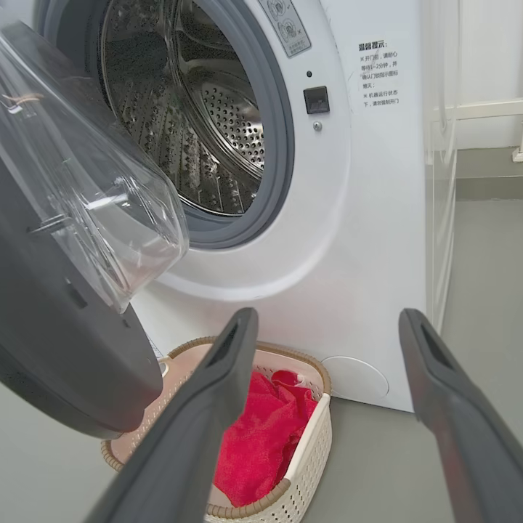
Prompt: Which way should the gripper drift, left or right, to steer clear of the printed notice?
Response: left

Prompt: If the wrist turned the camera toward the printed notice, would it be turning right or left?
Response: right

